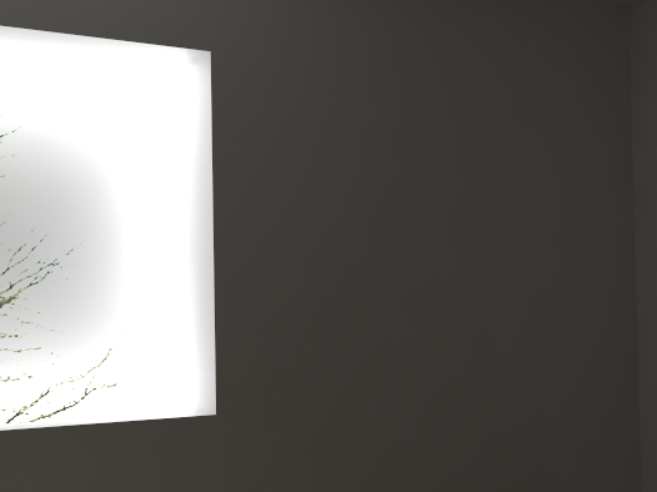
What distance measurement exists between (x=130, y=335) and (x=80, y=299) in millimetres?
226

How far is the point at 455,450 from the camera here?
432 centimetres

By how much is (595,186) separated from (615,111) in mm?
364

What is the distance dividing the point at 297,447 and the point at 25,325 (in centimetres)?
104

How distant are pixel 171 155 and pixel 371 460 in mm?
1372

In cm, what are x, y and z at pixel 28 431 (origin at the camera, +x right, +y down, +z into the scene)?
(-93, 58, 354)

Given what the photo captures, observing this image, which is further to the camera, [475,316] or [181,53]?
[475,316]

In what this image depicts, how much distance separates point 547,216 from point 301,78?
4.09 ft

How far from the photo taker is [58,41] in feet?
12.4

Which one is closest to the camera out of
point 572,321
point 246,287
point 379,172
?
point 246,287

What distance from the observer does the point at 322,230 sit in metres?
4.09

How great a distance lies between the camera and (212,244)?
3886 millimetres

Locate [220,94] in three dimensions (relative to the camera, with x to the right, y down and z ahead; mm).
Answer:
(-373, -528, 3931)

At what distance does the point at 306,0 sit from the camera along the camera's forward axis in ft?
13.5

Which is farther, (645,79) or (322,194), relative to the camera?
(645,79)

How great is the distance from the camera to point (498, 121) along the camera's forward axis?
4520mm

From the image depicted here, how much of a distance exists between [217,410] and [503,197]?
1.49 meters

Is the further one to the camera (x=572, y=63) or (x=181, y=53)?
(x=572, y=63)

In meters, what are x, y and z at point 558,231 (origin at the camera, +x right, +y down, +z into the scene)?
(0.98, -0.06, 4.64)

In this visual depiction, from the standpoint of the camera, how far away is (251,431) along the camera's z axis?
12.8 ft

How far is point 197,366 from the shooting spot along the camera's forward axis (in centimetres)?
399

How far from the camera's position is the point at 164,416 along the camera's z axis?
12.6 ft

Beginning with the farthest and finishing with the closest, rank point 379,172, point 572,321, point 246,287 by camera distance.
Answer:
point 572,321
point 379,172
point 246,287
